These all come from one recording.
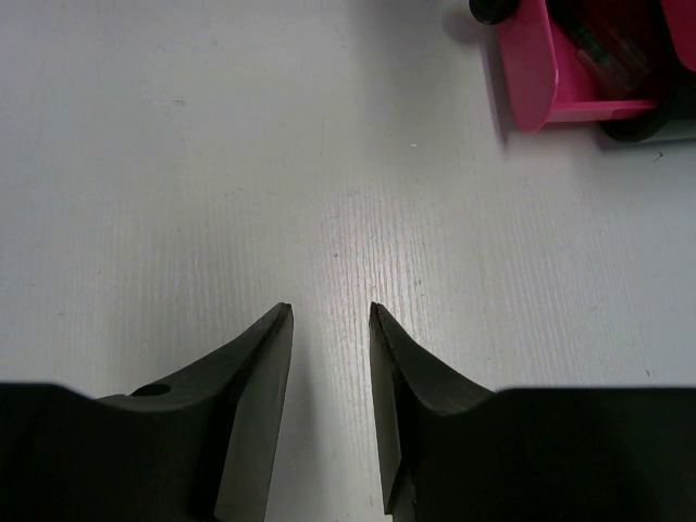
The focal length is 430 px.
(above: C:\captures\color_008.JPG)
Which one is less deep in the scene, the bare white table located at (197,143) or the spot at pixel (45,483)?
The spot at pixel (45,483)

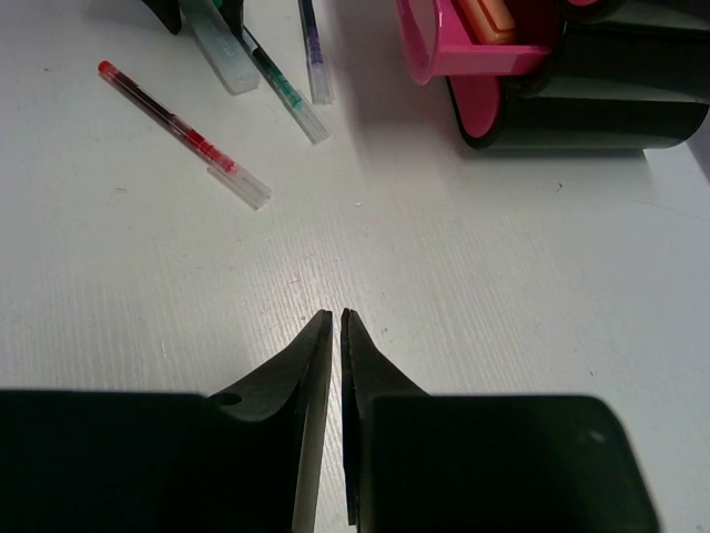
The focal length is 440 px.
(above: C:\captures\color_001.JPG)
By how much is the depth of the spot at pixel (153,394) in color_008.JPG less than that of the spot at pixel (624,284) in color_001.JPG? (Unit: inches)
10.7 inches

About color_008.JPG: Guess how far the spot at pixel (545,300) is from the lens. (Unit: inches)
Approx. 10.6 inches

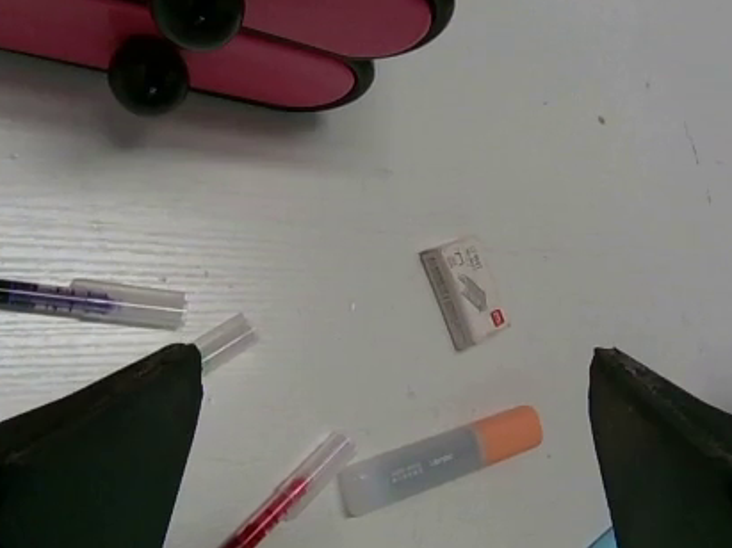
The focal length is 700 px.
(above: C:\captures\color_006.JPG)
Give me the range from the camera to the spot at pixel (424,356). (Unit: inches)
Approx. 14.4 inches

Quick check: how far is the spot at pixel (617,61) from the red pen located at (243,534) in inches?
Approx. 16.5 inches

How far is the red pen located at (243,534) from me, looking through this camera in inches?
Approx. 11.5 inches

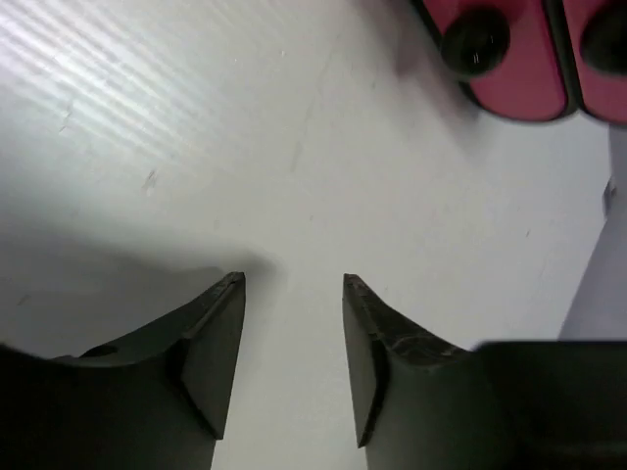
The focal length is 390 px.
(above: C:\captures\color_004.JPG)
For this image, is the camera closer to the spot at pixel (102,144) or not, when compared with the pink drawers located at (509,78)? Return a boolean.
True

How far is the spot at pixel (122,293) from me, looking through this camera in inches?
Approx. 5.4 inches

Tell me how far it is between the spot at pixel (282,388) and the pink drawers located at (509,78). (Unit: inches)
Approx. 8.2 inches

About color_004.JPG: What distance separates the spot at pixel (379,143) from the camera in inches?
Approx. 8.3 inches

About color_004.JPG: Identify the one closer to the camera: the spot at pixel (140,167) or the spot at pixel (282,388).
The spot at pixel (140,167)

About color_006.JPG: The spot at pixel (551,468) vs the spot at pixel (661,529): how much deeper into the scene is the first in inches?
Approx. 11.5 inches

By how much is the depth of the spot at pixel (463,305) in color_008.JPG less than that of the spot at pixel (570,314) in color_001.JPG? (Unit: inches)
2.3 inches

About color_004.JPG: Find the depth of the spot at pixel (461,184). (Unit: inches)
Approx. 11.2 inches

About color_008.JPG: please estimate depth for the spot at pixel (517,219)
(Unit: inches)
Approx. 10.9 inches

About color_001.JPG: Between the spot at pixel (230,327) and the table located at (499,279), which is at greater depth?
The table located at (499,279)

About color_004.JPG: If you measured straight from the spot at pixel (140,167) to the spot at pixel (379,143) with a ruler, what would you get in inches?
Approx. 5.1 inches

